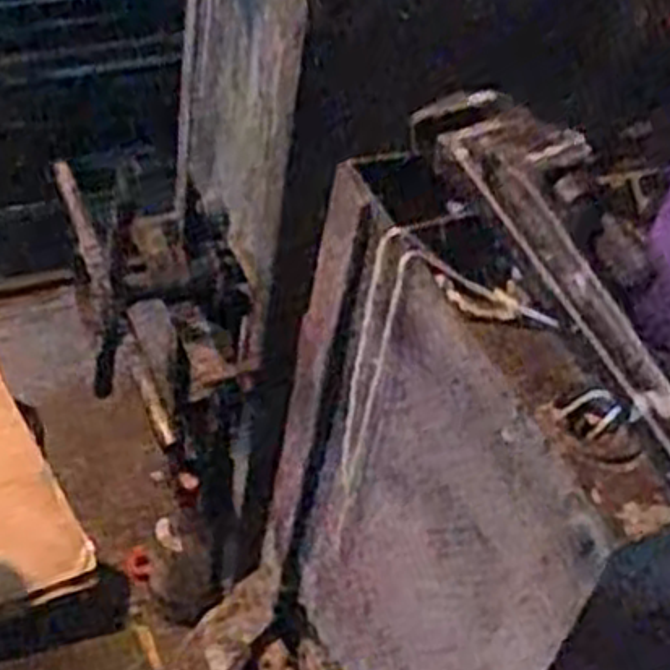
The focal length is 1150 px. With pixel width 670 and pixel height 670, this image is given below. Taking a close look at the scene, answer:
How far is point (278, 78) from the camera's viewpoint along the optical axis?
3.751 ft

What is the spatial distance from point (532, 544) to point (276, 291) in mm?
811

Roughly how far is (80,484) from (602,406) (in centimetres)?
126.5

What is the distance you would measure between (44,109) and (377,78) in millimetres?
1064

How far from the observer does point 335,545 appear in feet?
2.397

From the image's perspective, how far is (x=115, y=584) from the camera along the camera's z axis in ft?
5.300

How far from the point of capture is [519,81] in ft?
4.214

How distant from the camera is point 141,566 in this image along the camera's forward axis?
1.630 metres

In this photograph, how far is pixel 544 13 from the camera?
1.242 meters

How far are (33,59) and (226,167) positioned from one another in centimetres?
84.9

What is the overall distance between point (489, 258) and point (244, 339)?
761 millimetres

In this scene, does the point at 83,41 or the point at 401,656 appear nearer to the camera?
the point at 401,656

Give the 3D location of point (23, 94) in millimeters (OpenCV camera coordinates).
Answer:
(-548, -421, 2037)

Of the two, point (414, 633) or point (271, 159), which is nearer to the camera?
point (414, 633)

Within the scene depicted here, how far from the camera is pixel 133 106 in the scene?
216.1cm

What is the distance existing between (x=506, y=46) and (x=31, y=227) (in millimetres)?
1234

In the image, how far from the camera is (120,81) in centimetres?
209.2

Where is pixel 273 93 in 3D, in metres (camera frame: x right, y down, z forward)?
(-0.062, -0.239, 1.161)

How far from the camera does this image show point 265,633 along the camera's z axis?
0.821 meters

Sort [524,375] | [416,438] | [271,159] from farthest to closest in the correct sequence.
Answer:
[271,159], [416,438], [524,375]

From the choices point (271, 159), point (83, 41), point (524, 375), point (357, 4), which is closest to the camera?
point (524, 375)

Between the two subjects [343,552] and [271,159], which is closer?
[343,552]

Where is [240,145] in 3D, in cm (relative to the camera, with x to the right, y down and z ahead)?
(-9.9, -19.9, 122.5)
